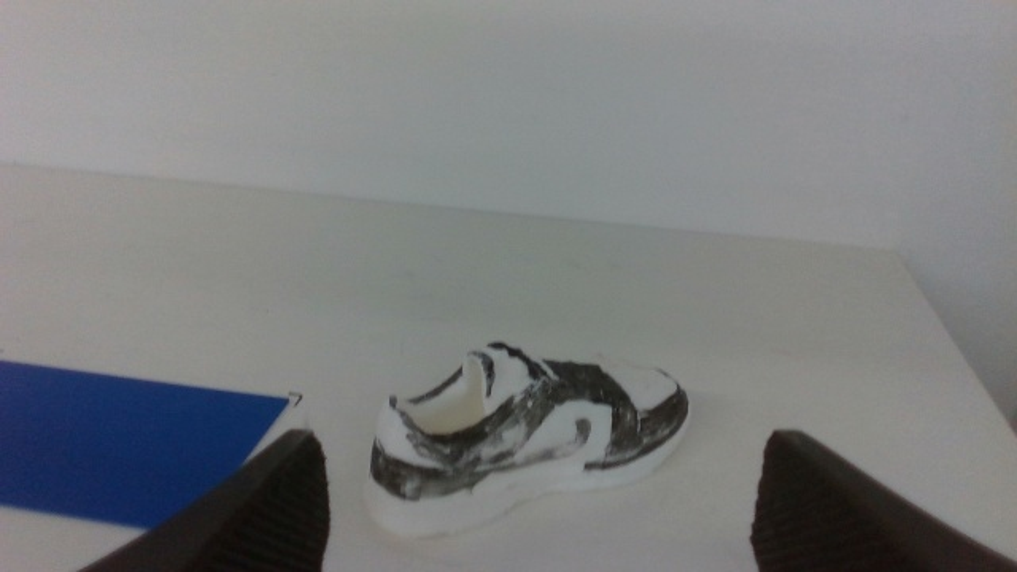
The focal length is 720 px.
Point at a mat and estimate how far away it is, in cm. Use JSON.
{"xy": [127, 445], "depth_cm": 36.5}
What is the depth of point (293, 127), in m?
0.645
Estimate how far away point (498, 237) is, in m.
0.612
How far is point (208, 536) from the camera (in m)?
0.080
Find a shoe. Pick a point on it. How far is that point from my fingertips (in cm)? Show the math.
Where the fingertips would meet: at (548, 476), depth ≈ 11.9 cm
Shoe: at (531, 426), depth ≈ 33.3 cm
Forward = object depth − fingertip depth = 33.3 − 11.9 = 21.4 cm
Right of the fingertips ≈ 0.4 cm
Down from the fingertips ≈ 3.4 cm
Total distance = √(forward² + right² + down²) = √(21.4² + 0.4² + 3.4²) = 21.7 cm
